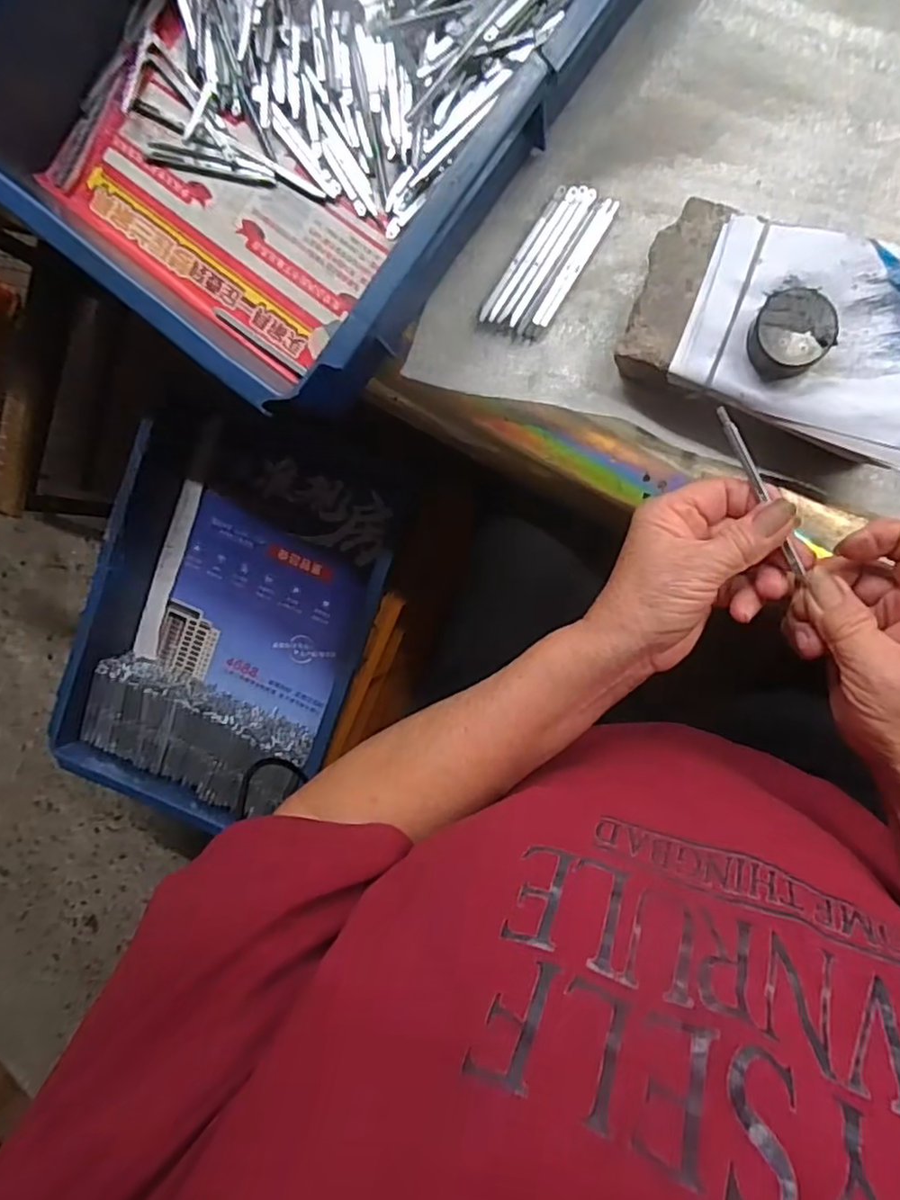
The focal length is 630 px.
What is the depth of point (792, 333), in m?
0.31
